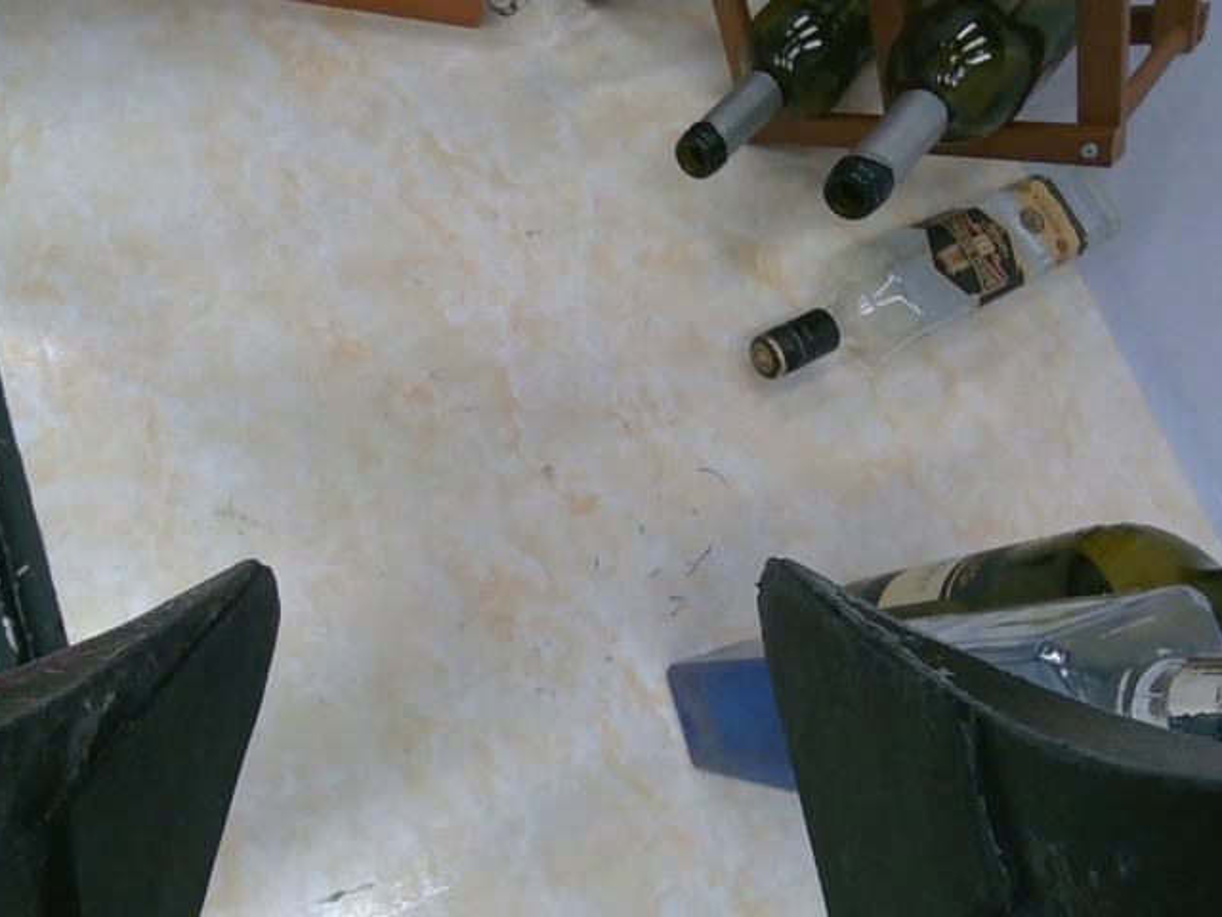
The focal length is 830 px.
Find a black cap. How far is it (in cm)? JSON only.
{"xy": [858, 190], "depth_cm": 39.1}
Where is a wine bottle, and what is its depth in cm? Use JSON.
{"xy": [818, 39], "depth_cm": 47.8}
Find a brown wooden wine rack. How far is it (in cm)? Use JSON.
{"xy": [1098, 104], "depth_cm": 41.0}
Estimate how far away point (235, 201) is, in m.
0.49
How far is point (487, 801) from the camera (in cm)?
42.8
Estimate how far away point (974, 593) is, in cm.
35.9
